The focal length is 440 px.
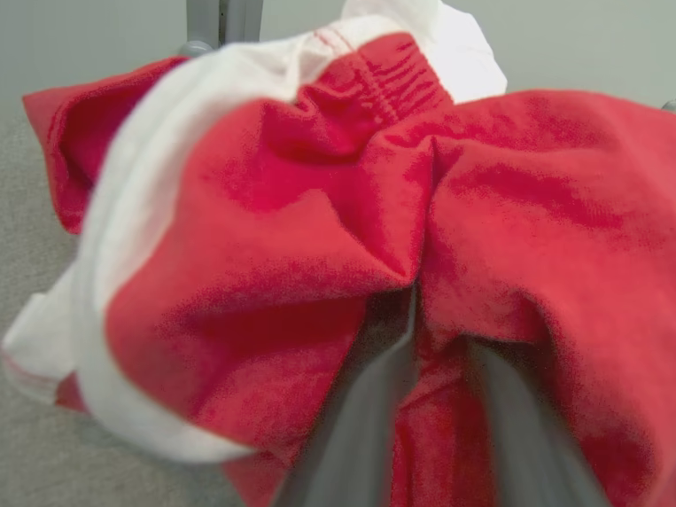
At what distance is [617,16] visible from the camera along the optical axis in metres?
0.633

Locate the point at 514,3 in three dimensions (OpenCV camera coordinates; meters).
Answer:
(0.250, -0.362, 0.573)

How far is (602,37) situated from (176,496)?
84.8 centimetres

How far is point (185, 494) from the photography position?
0.458ft

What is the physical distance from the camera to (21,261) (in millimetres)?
188

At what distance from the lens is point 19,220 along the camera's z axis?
20.1cm

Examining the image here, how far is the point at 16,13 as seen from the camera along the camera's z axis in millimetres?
456

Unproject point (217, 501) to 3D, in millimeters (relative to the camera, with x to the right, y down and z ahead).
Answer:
(-34, 73, 139)

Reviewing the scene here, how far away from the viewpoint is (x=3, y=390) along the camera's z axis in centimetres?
15.9

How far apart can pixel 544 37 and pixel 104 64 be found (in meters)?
0.607

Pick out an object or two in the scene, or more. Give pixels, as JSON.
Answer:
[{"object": "clothing", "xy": [547, 183]}]

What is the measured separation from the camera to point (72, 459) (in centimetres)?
14.6

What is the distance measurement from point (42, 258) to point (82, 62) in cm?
41.6

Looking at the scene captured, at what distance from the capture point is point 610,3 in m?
0.607
